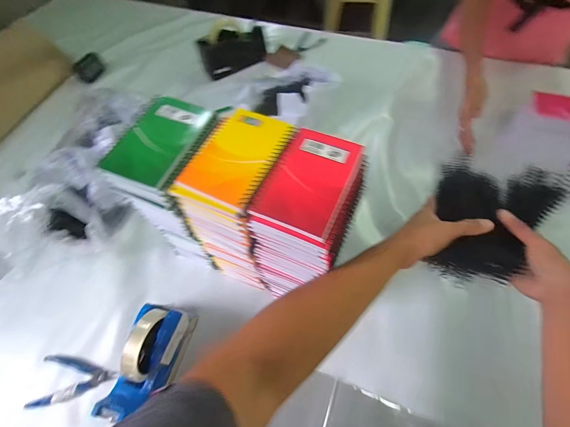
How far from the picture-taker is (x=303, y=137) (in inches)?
13.06

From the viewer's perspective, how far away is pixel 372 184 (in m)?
0.65

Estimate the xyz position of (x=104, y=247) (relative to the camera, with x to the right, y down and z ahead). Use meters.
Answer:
(-0.343, 0.064, 0.541)

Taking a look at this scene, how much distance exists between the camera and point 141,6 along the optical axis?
1167 millimetres

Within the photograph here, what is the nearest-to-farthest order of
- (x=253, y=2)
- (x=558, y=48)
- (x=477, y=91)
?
(x=477, y=91)
(x=558, y=48)
(x=253, y=2)

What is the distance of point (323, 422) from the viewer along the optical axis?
0.42 meters

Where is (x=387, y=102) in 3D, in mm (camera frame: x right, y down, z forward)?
(272, -297, 755)

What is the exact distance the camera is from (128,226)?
0.58m

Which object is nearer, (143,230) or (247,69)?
(143,230)

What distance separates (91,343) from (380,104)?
2.686 ft

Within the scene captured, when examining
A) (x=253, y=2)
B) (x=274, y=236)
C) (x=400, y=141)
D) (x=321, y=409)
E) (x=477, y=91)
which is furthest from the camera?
(x=253, y=2)

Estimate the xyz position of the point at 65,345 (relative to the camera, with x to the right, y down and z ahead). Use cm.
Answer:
(-37.8, 22.7, 48.9)

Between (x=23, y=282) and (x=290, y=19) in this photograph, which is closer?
(x=23, y=282)

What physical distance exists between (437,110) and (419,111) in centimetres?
5.8

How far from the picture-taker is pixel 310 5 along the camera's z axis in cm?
190.0

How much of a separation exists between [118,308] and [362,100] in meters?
0.74

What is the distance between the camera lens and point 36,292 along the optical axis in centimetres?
50.6

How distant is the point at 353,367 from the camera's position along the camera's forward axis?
18.22 inches

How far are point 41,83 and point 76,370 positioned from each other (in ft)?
2.46

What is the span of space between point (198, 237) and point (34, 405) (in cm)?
35.5

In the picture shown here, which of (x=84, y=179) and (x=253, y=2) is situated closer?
(x=84, y=179)

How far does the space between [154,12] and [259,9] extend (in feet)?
3.01

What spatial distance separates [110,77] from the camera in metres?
0.85
